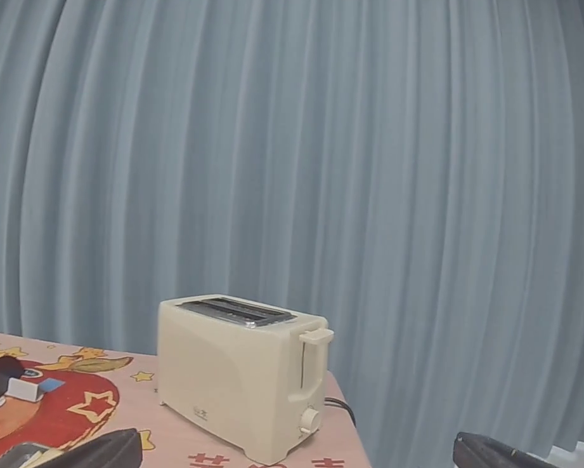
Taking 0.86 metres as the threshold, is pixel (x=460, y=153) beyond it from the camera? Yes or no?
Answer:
yes
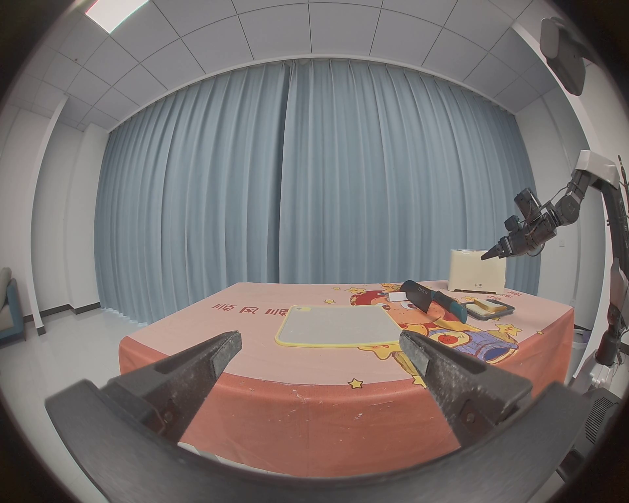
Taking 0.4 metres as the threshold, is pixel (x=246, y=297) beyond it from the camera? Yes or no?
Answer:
yes
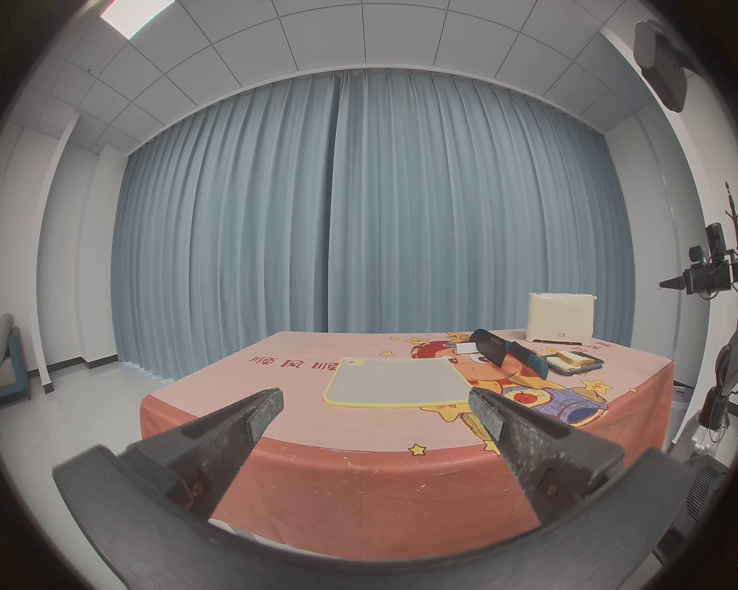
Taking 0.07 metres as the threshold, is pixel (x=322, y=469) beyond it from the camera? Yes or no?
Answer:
yes
